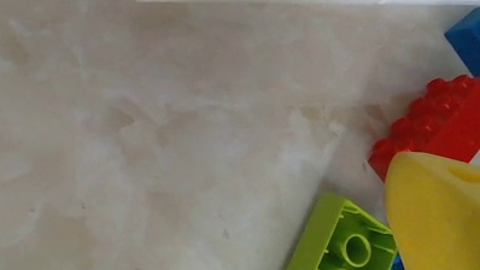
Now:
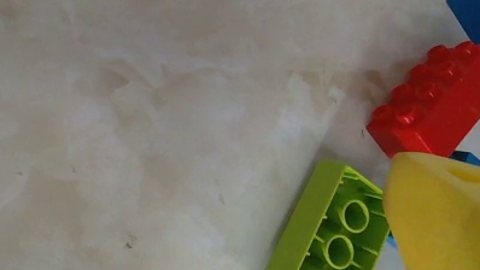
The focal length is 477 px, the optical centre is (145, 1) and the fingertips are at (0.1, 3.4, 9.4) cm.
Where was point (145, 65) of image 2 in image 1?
[149, 104]
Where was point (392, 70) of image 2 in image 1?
[392, 104]
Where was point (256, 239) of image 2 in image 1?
out of view
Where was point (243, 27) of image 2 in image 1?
[243, 65]
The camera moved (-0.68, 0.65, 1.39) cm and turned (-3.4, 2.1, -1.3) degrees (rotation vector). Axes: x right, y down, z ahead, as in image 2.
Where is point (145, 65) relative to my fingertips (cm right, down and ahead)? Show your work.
Same point in image 1: (149, 104)
Lens distortion: small
Corrected for the turn = (149, 104) rotated by (3.4, -2.1, 1.3) degrees = (130, 75)
Disparity in x = 130 - 145 = -15 px
Pixels from centre = 130 - 145 = -15 px
Depth = (focal length * move right - pixels from centre * move ahead) / disparity = (477 * (-0.68) - (-15) * 1.39) / (-15) = (-324.36 - (-20.85)) / (-15) = -303.51 / (-15) = 20.2 cm
Right of the camera = (x - centre x) * depth / focal length = (145 - 145) * 20.2 / 477 = 0.0 cm
Down from the camera = (y - centre y) * depth / focal length = (65 - 1) * 20.2 / 477 = 2.7 cm
Offset = (right, down, depth) - fingertips = (0.0, 2.7, 20.2) - (0.1, 3.4, 9.4) = (-0.1, -0.7, 10.8) cm
Between the fingers? no
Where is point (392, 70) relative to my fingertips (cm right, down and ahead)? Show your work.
Same point in image 1: (392, 104)
Lens distortion: small
Corrected for the turn = (392, 104) rotated by (3.4, -2.1, 1.3) degrees = (366, 78)
Disparity in x = 366 - 392 = -26 px
Pixels from centre = 366 - 145 = 221 px
Depth = (focal length * move right - pixels from centre * move ahead) / disparity = (477 * (-0.68) - 221 * 1.39) / (-26) = (-324.36 - 307.19) / (-26) = -631.55 / (-26) = 24.3 cm
Right of the camera: about 12.8 cm
Down from the camera: about 3.6 cm
Offset = (right, down, depth) - fingertips = (12.8, 3.6, 24.3) - (0.1, 3.4, 9.4) = (12.7, 0.2, 14.9) cm
Between the fingers? no
